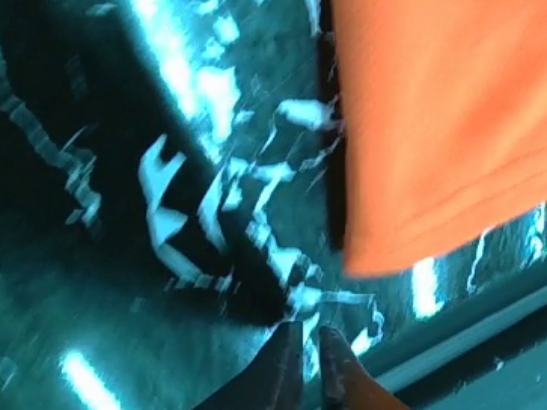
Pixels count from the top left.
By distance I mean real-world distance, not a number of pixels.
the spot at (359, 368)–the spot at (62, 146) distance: 0.07 m
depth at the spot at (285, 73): 0.12 m
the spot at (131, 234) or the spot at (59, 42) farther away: the spot at (131, 234)
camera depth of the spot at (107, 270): 0.12 m
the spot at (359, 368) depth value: 0.11 m
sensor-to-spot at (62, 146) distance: 0.11 m
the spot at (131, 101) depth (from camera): 0.11 m
